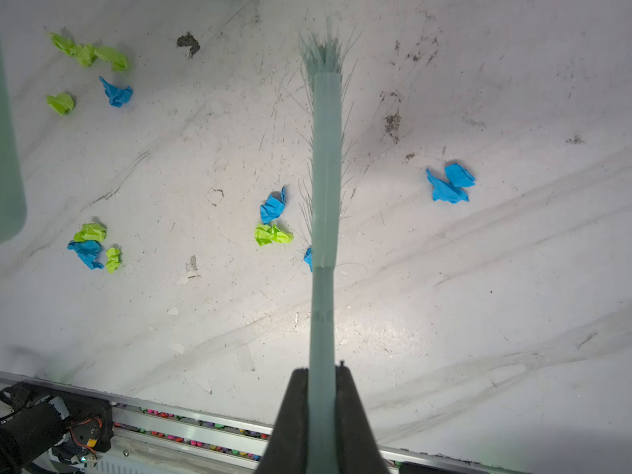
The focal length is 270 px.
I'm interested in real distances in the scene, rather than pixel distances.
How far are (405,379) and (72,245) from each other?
452 millimetres

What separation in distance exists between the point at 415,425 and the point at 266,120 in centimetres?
35.0

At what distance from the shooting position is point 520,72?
0.763ft

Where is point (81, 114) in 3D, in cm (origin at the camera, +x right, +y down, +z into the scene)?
(-31.8, -15.6, 36.0)

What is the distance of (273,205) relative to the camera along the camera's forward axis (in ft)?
0.982

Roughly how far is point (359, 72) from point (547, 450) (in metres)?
0.392

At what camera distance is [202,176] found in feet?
1.060

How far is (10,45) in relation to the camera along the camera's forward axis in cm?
37.9

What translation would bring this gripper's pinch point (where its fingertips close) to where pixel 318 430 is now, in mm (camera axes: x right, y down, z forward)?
(1, 0, -24)

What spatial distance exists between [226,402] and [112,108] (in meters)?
0.385

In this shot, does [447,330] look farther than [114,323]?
No

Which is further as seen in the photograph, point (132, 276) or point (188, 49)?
point (132, 276)

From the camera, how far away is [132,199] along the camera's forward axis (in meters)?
0.353

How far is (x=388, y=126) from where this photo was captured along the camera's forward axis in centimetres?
26.5

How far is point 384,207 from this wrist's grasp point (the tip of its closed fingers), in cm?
20.7

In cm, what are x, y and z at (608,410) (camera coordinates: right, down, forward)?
(26.6, 14.8, 24.4)

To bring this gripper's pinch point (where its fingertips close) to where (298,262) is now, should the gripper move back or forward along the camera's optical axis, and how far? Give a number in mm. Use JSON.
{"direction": "forward", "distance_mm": 208}

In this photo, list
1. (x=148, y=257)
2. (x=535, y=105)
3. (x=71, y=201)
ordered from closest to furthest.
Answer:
(x=535, y=105) → (x=148, y=257) → (x=71, y=201)

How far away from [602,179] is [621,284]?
0.289ft

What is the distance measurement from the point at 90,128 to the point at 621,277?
60.9cm

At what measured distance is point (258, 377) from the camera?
33.2cm

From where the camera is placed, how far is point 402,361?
285mm

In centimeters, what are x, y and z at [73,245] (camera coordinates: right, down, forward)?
(-32.8, 1.1, 36.5)

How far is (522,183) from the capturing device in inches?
9.51

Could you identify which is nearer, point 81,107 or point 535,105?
point 535,105

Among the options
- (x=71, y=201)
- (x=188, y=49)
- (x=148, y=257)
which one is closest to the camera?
(x=188, y=49)

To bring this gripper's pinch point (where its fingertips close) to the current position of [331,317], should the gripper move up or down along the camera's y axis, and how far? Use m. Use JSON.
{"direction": "up", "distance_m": 0.023}
